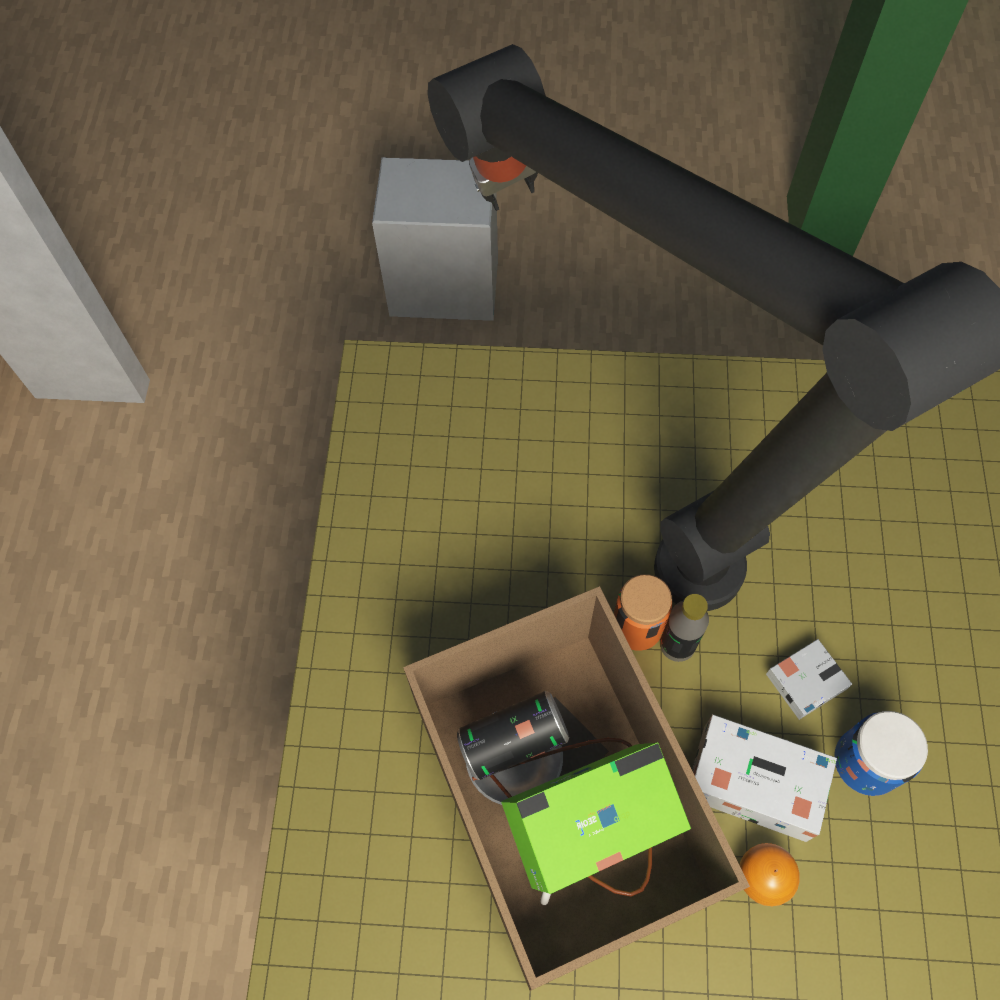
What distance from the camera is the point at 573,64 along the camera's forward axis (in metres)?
2.965

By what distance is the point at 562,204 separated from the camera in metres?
2.745

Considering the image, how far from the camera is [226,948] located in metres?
1.975

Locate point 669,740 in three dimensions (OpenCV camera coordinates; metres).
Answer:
(0.196, 0.278, 1.207)

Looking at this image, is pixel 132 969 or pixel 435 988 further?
pixel 132 969

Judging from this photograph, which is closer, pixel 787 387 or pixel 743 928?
pixel 743 928

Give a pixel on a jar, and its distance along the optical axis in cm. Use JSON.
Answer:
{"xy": [643, 610], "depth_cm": 133.0}

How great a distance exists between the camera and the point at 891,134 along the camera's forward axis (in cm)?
227.6

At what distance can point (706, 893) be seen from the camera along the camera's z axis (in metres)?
1.291

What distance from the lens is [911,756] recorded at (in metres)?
1.257

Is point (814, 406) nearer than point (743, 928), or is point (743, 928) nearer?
point (814, 406)

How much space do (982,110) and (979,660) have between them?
6.736ft

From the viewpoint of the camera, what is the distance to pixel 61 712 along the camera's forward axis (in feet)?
7.140

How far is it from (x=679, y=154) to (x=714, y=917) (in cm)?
211.7

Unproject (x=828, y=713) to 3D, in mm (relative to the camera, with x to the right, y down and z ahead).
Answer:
(437, 284, 1389)

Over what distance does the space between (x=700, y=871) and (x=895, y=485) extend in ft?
2.069

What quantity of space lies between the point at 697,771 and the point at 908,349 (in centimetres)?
69.8

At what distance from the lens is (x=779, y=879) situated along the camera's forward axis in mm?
1238
